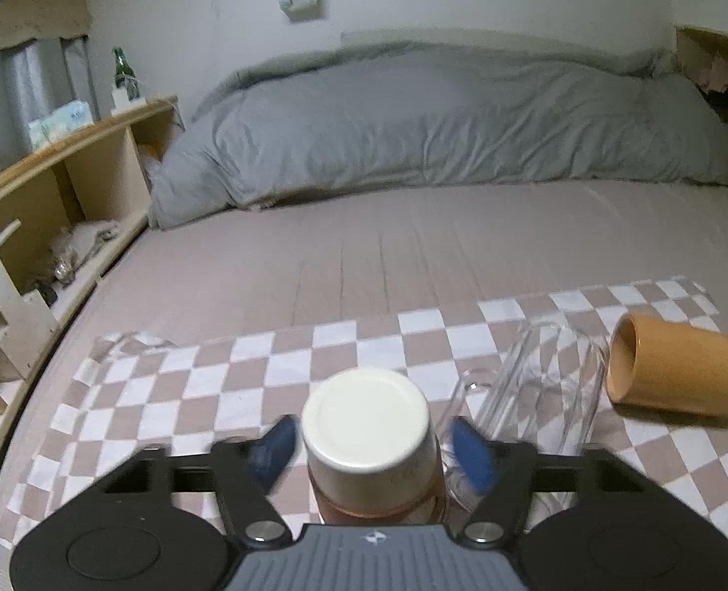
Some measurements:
### Which one's further back, pixel [462, 430] or pixel [622, 287]?
I think pixel [622, 287].

### Kindly provide the distance between pixel [506, 94] and pixel [669, 205]. Answer in cm.
~52.4 cm

### Measure the straight-line distance from pixel [622, 287] to pixel [481, 186]. Answer in cm.
They're about 53.0 cm apart.

### If you measured straight from pixel [462, 430] to pixel [247, 399] with a ruler, what would you get (cm)?
~22.5 cm

